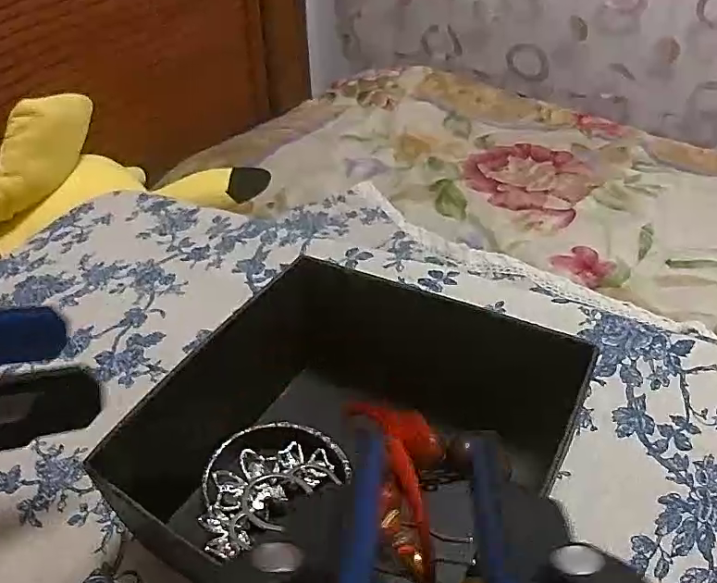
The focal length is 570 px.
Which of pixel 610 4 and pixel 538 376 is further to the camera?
pixel 610 4

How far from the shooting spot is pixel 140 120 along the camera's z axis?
3.344 feet

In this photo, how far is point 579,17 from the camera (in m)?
1.68

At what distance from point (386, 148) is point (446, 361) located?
0.93 meters

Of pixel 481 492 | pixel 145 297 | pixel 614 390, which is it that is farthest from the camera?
pixel 145 297

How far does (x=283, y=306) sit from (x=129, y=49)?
930mm

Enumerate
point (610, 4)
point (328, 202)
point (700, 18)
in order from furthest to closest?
1. point (610, 4)
2. point (700, 18)
3. point (328, 202)

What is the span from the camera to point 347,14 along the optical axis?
2.12m

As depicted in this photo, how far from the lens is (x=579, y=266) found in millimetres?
779

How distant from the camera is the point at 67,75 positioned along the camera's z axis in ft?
2.74

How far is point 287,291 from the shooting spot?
0.24 metres

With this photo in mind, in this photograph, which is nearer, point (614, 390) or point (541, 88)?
point (614, 390)

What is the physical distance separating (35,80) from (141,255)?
2.151 ft

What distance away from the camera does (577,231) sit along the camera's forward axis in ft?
2.82

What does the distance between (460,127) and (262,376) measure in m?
1.07

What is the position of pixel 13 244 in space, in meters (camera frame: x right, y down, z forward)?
(-0.405, -0.056, 0.576)

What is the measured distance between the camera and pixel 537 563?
77 mm

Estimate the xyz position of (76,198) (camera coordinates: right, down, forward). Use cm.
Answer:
(-33.7, -11.0, 61.2)

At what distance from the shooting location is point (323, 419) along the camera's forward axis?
243 mm

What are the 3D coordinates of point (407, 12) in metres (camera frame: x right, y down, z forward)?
(0.162, -1.062, 1.982)

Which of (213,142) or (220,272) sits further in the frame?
(213,142)

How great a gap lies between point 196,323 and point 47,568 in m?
0.15

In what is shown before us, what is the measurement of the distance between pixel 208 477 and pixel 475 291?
0.17 meters
